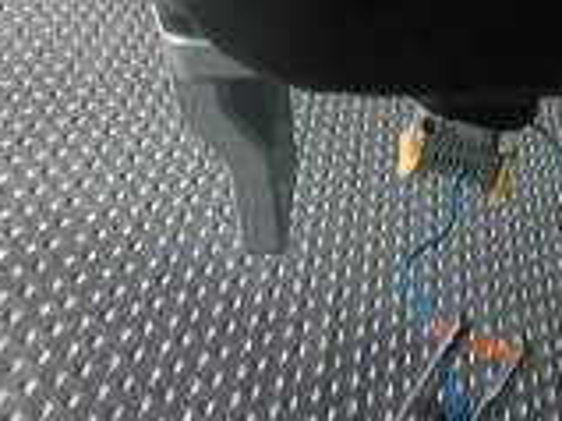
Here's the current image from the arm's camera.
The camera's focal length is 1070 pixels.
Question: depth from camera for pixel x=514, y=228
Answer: I'd estimate 74.6 centimetres.

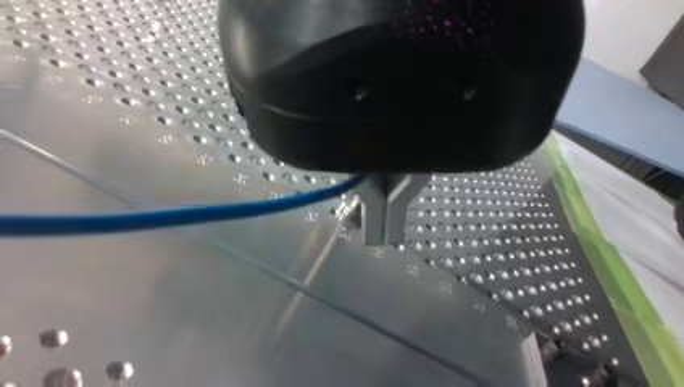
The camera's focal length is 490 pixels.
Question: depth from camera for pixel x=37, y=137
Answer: I'd estimate 19.9 centimetres.

